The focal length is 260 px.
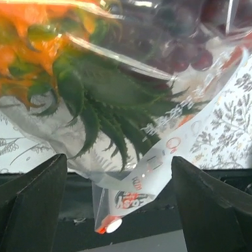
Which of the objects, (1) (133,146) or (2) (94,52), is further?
(1) (133,146)

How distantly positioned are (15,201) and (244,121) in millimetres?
400

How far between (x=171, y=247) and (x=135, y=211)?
6.07 inches

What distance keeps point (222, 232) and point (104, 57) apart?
8.7cm

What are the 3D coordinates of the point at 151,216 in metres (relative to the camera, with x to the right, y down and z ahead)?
(0.038, 0.136, 0.385)

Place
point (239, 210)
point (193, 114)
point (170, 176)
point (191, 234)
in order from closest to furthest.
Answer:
1. point (239, 210)
2. point (191, 234)
3. point (193, 114)
4. point (170, 176)

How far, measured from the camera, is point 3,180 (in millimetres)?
237

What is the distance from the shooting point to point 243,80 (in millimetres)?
364

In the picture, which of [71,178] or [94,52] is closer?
[94,52]

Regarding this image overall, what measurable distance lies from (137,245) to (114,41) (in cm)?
36.3

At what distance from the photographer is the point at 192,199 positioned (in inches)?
4.18

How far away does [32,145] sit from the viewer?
0.24 metres

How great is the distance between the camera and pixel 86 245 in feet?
1.10

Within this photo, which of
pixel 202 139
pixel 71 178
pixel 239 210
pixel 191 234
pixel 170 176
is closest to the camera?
pixel 239 210

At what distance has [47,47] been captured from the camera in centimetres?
11.0

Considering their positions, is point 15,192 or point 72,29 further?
point 72,29

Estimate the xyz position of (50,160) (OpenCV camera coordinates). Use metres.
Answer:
(-0.038, 0.018, 0.130)

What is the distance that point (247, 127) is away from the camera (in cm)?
42.1

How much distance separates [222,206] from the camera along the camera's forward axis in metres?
0.08

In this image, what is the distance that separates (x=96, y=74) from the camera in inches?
4.92

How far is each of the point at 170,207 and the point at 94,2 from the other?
1.164 feet

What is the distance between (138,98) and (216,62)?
0.05 metres

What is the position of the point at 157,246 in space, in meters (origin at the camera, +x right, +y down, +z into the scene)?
(0.053, 0.205, 0.431)
